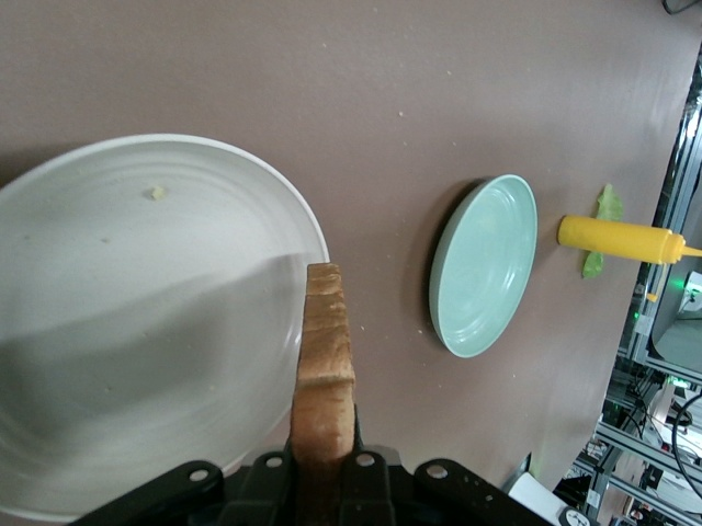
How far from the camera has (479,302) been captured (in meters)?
0.503

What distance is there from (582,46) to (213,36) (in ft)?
1.713

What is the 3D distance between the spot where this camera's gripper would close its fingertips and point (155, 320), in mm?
121

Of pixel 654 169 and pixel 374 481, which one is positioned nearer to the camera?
pixel 374 481

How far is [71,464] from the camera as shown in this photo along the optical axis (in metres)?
0.208

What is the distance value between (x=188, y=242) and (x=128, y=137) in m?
0.065

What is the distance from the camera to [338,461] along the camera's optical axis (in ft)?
0.382

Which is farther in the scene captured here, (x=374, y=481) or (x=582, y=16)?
(x=582, y=16)

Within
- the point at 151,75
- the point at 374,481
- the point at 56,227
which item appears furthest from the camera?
the point at 151,75

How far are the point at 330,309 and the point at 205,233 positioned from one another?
10.3cm

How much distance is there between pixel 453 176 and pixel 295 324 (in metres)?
0.216

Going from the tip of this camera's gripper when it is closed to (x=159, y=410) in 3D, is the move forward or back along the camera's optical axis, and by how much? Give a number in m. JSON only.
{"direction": "forward", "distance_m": 0.076}

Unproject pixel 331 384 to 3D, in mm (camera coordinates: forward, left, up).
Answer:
(134, 7, -37)

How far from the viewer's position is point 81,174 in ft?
0.587

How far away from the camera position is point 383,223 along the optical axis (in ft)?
1.153

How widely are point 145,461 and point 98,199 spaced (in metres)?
0.146

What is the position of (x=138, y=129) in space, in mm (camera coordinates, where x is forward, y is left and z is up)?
(205, 105, 67)

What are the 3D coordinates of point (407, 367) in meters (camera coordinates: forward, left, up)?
(0.436, -0.054, -0.103)

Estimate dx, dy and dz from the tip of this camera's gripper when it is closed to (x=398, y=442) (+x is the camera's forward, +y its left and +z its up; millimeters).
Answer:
(297, -58, -128)

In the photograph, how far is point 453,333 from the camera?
463mm

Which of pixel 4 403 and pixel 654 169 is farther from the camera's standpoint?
pixel 654 169

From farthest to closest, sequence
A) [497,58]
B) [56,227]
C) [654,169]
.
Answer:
[654,169], [497,58], [56,227]

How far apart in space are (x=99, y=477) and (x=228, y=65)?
0.227 meters

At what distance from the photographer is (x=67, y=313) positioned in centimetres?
19.5

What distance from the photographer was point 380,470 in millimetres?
113

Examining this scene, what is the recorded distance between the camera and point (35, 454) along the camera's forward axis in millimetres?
195

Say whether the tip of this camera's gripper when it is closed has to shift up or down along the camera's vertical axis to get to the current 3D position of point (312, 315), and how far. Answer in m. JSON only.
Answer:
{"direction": "up", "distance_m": 0.043}
